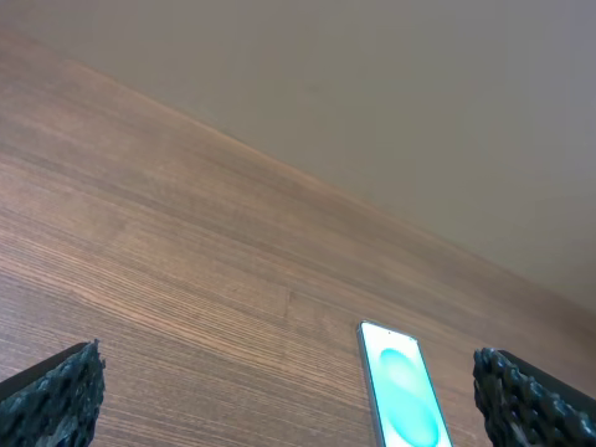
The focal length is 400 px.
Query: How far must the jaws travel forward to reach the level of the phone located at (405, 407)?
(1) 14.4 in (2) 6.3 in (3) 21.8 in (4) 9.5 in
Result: 2
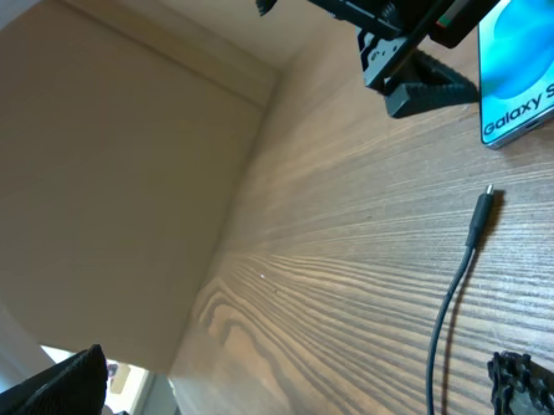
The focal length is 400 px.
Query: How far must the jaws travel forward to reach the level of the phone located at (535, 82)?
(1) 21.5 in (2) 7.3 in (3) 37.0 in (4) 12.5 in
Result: 2
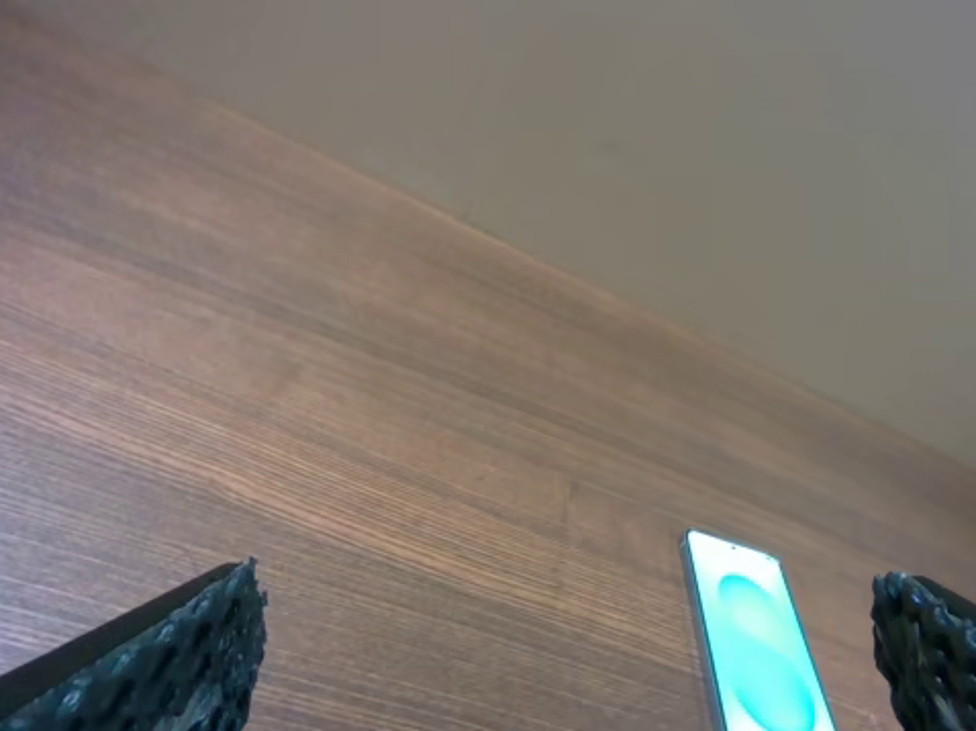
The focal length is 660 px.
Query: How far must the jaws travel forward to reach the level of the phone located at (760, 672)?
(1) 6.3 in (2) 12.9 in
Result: 1
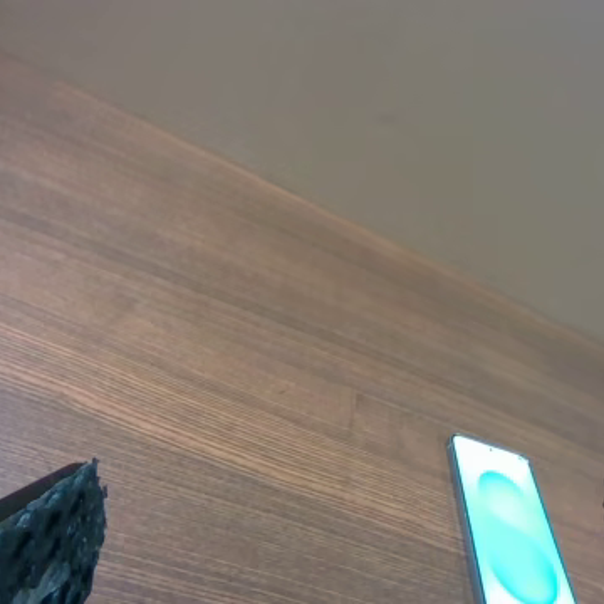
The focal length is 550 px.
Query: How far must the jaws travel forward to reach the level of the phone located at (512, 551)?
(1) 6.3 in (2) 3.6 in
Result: 1
